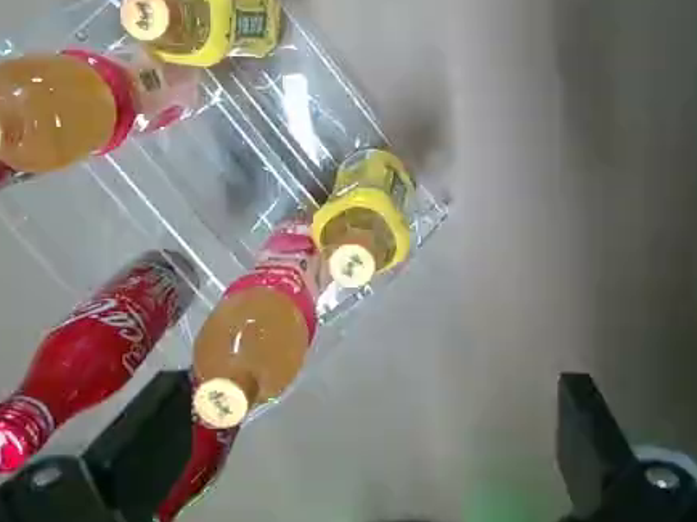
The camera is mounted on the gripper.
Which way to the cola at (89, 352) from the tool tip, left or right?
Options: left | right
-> left
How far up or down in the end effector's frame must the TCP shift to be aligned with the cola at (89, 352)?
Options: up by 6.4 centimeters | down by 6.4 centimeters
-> down by 6.4 centimeters
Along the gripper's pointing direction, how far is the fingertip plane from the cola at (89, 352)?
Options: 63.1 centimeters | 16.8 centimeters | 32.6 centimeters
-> 16.8 centimeters
